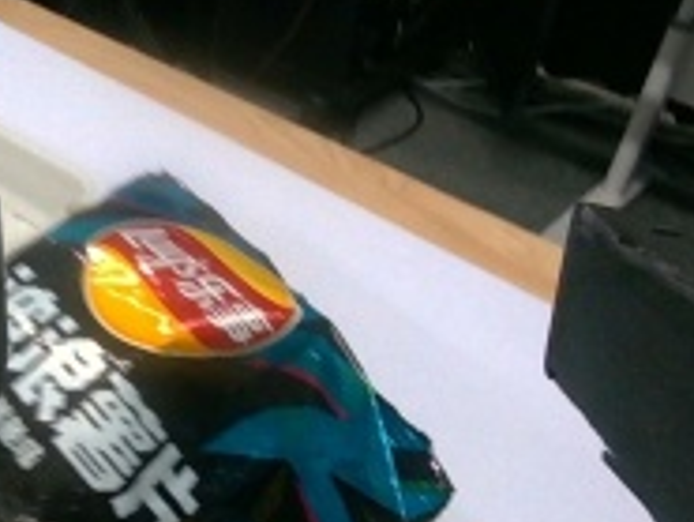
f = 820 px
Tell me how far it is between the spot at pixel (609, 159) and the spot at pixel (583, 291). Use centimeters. 191.0
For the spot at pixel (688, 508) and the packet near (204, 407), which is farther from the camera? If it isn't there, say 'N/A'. packet near (204, 407)
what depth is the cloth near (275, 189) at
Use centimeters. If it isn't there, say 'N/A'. N/A
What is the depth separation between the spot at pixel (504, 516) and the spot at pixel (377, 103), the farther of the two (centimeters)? 160.0
